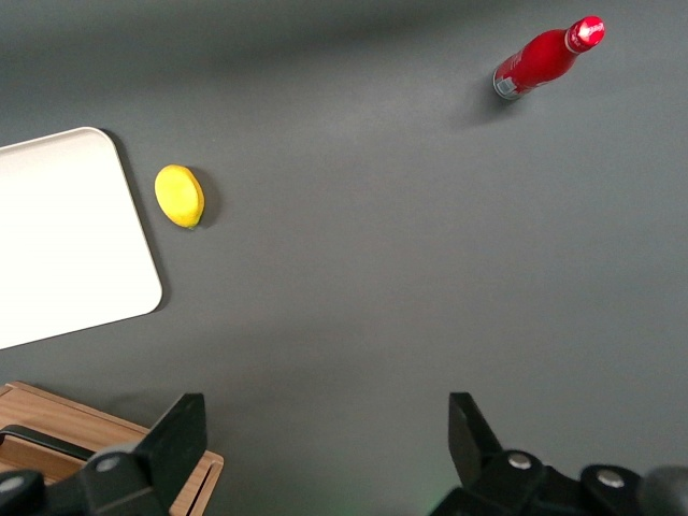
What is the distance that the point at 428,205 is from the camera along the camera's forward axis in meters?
0.594

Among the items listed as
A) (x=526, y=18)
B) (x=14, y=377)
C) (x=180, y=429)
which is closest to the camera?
(x=180, y=429)

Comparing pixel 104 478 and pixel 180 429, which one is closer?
pixel 104 478

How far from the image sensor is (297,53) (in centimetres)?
55.4

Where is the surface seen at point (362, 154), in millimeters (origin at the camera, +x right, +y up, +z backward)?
(19, 145, -579)

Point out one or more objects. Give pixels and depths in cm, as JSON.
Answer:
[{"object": "cabinet", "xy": [80, 420], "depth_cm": 59.3}]

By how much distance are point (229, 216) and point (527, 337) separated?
48.1cm

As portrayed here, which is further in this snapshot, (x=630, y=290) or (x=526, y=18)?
(x=630, y=290)

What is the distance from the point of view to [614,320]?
0.634 meters

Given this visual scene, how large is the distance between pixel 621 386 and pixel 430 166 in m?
0.468

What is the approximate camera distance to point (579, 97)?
1.890 feet

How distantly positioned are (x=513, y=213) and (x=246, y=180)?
1.263 feet

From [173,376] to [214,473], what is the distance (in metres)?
0.155

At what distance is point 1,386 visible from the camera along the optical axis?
614 millimetres

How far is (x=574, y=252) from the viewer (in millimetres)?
613

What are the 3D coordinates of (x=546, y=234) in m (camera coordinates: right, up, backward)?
(0.290, 0.034, -0.607)

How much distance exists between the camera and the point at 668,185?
60.1cm

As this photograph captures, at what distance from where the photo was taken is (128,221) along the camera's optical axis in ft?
1.906
